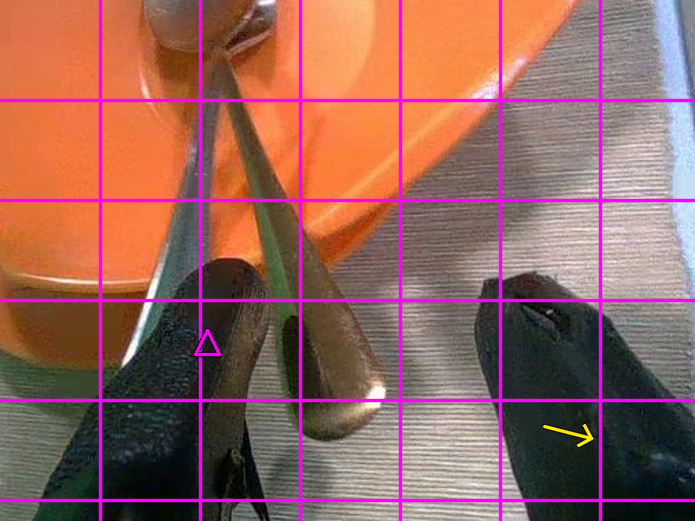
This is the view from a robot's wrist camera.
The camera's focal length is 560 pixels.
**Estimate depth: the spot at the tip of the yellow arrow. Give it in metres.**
around 0.067 m

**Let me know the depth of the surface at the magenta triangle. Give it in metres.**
around 0.072 m

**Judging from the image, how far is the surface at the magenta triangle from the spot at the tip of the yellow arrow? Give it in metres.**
around 0.047 m

